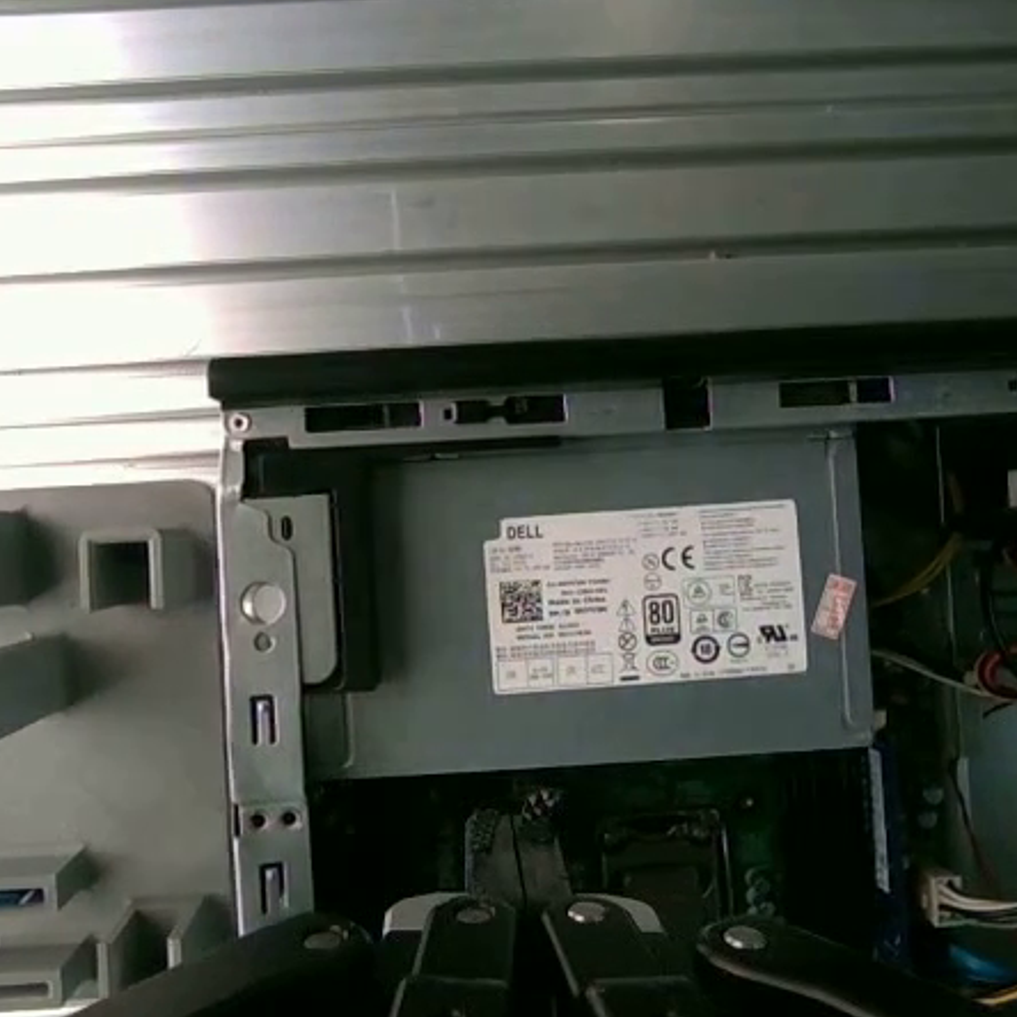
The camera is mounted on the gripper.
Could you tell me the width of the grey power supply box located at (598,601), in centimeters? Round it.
8 centimeters.
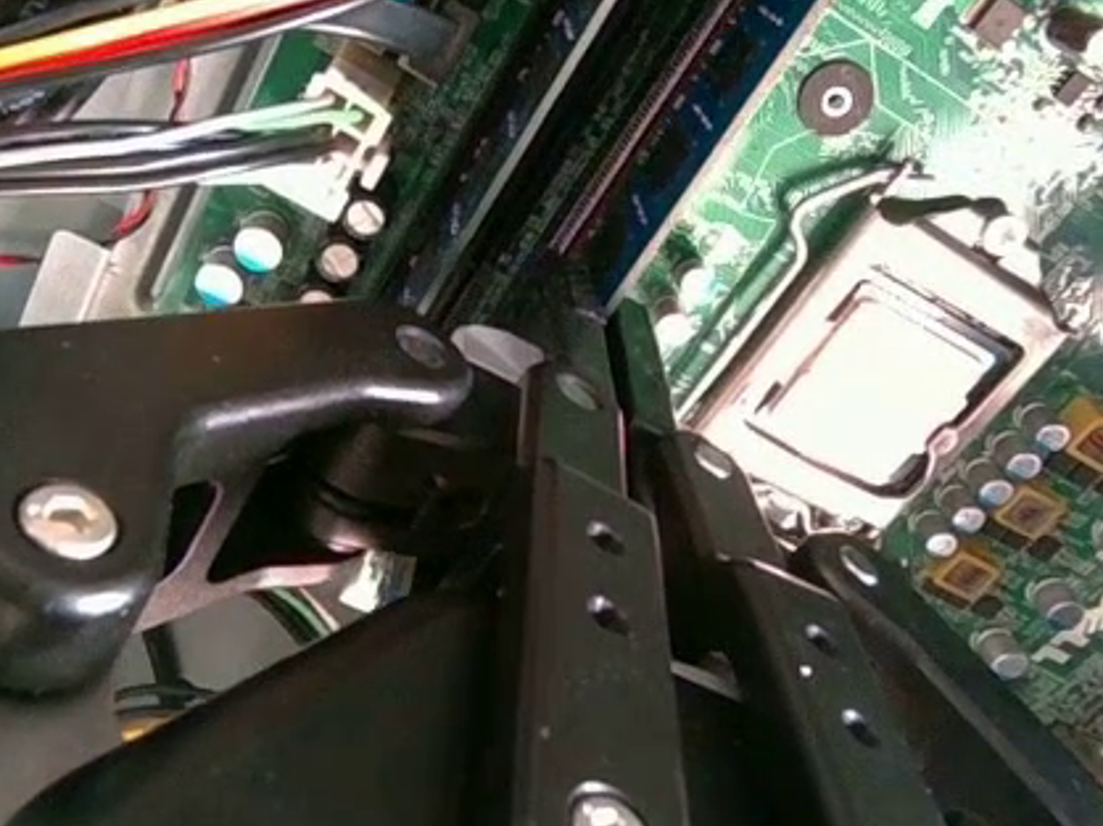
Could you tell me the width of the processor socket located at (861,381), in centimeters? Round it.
5 centimeters.
